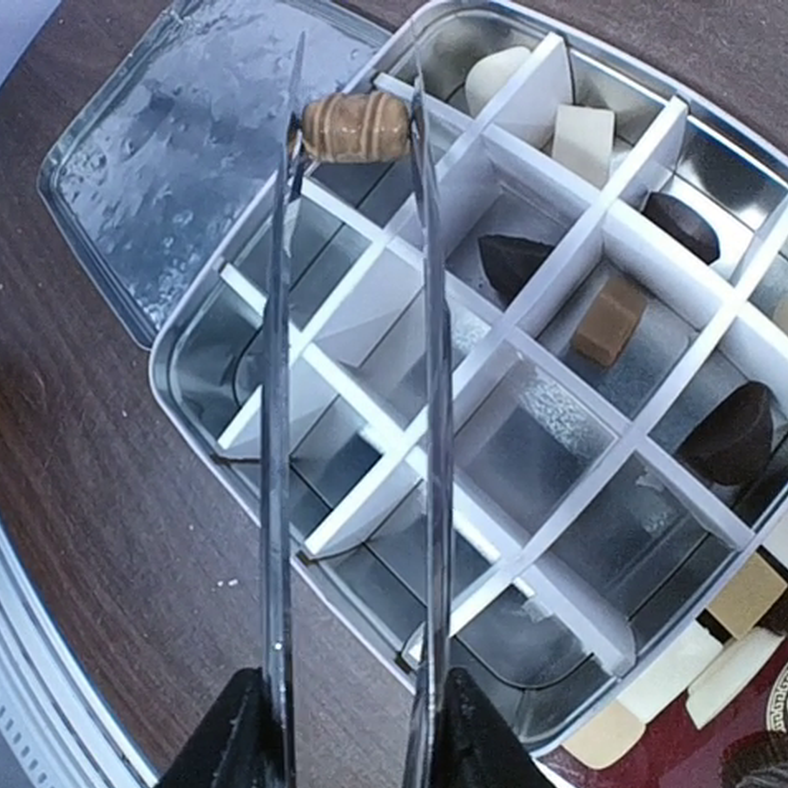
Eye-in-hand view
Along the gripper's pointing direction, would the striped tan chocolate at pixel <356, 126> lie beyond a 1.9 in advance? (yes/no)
yes

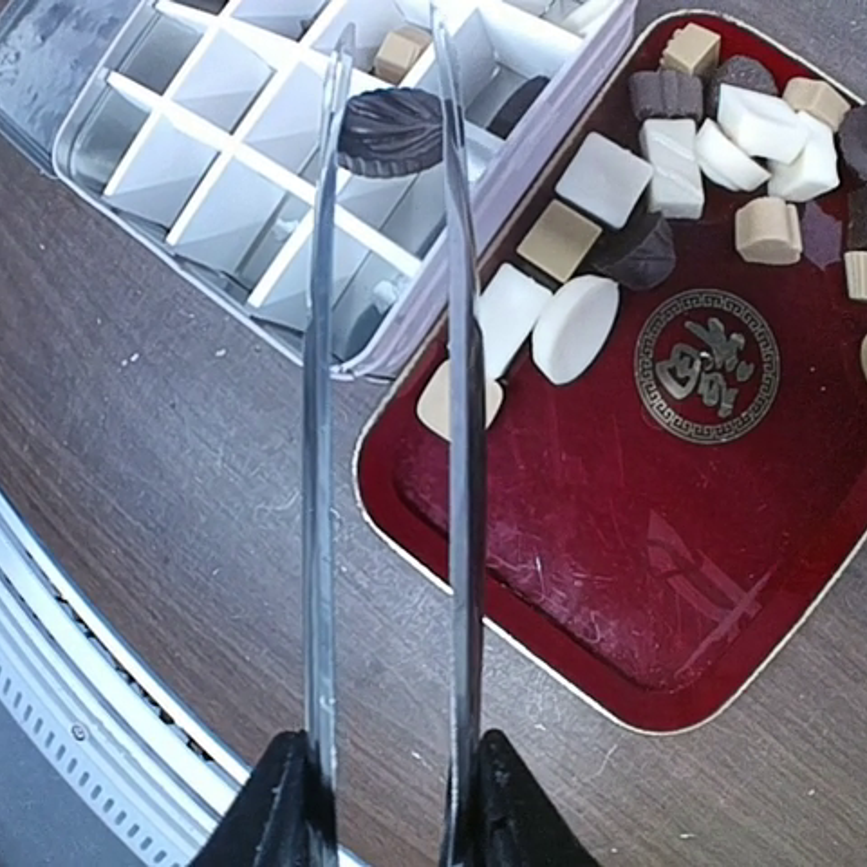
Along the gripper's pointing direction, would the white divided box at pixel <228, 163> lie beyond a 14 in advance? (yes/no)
no

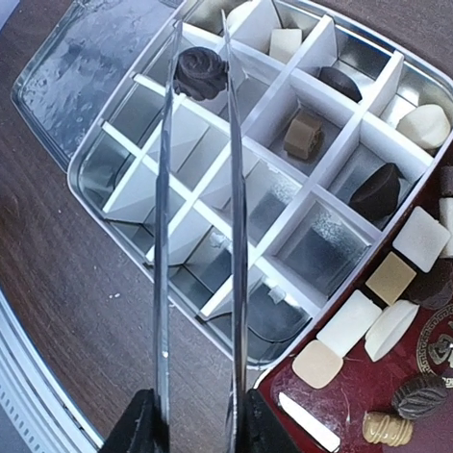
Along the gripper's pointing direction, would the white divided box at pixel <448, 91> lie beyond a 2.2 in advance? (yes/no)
yes

